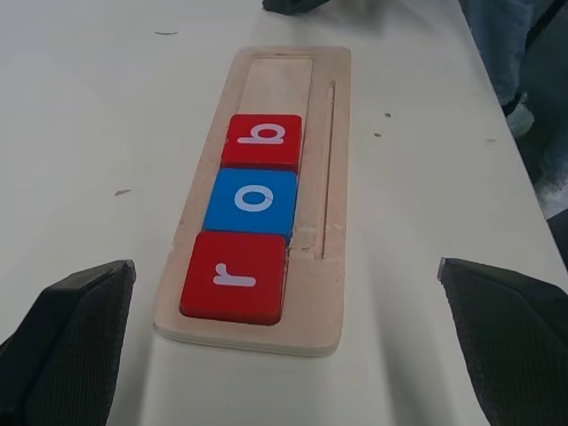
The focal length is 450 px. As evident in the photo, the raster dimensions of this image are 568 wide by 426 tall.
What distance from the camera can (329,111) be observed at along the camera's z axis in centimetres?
20.6

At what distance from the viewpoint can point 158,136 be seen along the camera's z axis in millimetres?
204

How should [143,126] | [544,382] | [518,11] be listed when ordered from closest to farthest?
[544,382] → [143,126] → [518,11]

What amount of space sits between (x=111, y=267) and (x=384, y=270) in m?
0.094

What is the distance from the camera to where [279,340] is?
0.131 m

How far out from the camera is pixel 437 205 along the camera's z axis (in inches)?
6.89

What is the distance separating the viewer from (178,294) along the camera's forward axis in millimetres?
142

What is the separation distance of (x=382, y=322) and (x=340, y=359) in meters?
0.019

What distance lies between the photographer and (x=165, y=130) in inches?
8.13

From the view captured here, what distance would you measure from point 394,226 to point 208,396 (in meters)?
0.088

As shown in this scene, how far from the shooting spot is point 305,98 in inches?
8.33

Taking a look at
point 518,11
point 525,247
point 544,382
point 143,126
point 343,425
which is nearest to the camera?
point 544,382

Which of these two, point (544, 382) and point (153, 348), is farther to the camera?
point (153, 348)

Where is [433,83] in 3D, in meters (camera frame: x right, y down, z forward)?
(0.072, -0.063, 0.227)

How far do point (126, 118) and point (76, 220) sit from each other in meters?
0.065

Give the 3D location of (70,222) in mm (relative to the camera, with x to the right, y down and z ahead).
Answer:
(-84, 3, 171)

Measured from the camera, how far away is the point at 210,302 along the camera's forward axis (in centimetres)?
13.5

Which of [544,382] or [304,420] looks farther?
[304,420]

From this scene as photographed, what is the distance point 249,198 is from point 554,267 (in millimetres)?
107

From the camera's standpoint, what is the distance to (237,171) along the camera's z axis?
17.1 centimetres

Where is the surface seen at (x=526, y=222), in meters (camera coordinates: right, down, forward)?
(0.089, 0.003, 0.171)

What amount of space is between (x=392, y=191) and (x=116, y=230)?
10.7 centimetres

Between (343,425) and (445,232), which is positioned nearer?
(343,425)
